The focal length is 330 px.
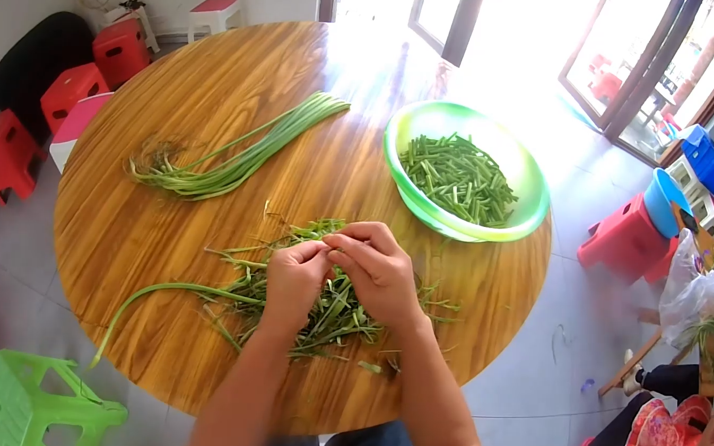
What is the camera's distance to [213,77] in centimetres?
66.3

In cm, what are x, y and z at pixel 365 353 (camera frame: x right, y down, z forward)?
(1.2, 17.1, 40.2)

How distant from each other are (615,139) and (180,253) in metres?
3.42

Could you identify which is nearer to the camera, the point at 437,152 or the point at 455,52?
the point at 437,152

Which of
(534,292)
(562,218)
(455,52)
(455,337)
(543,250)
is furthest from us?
(455,52)

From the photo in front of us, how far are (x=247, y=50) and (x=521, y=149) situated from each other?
69.8 centimetres

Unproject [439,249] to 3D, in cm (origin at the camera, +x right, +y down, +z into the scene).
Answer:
(13.2, 4.1, 50.4)

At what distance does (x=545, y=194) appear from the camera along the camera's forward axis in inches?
18.88

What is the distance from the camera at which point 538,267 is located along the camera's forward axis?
20.41 inches

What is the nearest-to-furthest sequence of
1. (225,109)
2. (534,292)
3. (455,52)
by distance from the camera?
1. (534,292)
2. (225,109)
3. (455,52)

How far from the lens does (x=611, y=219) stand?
139.7cm

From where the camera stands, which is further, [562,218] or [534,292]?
[562,218]

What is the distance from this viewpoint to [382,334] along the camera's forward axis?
416 mm

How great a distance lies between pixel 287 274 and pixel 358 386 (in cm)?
18.1

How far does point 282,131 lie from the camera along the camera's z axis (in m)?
0.57

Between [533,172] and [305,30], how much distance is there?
74.7 centimetres

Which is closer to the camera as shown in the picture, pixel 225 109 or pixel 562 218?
pixel 225 109

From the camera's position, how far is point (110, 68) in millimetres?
1230

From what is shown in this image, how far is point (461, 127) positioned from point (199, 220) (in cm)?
50.8

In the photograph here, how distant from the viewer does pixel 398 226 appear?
51.5cm

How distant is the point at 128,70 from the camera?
1325 mm

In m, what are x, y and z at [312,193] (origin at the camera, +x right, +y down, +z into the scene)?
(-0.073, -0.049, 0.528)

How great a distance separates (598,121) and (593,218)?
4.617 ft
